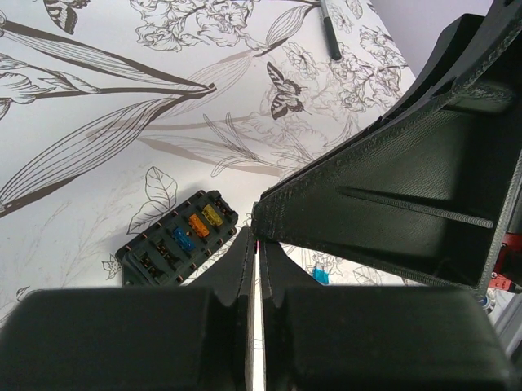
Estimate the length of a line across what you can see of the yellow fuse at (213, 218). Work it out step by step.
Actual size ≈ 1.9 cm
Endpoints: (205, 208), (219, 225)
Size in the image = √((219 - 205)² + (225 - 208)²) = 22 px
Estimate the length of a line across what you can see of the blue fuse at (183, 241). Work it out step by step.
Actual size ≈ 2.0 cm
Endpoints: (173, 231), (192, 249)
Size in the image = √((192 - 173)² + (249 - 231)²) = 26 px
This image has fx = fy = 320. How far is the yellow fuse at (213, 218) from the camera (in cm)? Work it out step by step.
Distance from the camera = focal length · actual size / size in the image = 320 · 1.9 / 22 = 27.6 cm
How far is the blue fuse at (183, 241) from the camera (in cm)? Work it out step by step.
Distance from the camera = focal length · actual size / size in the image = 320 · 2.0 / 26 = 24.6 cm
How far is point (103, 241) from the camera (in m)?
0.247
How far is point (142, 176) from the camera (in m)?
0.281
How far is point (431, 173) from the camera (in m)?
0.109
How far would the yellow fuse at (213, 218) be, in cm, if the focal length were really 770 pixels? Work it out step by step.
Distance from the camera = focal length · actual size / size in the image = 770 · 1.9 / 22 = 66.5 cm
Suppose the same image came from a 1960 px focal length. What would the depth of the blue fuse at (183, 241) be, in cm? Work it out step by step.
Distance from the camera = focal length · actual size / size in the image = 1960 · 2.0 / 26 = 150.8 cm
